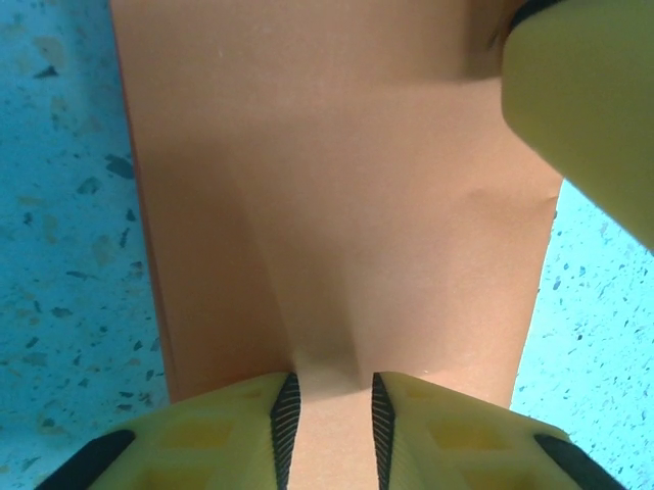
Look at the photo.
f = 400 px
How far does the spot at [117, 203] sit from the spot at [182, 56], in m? 0.026 m
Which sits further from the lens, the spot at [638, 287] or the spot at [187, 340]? the spot at [638, 287]
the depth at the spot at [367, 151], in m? 0.076 m
